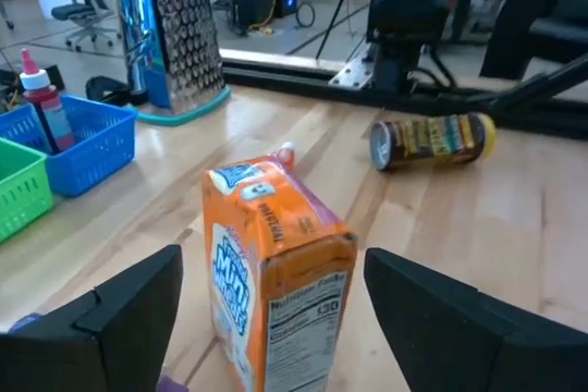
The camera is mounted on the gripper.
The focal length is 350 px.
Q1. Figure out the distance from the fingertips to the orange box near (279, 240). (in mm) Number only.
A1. 15

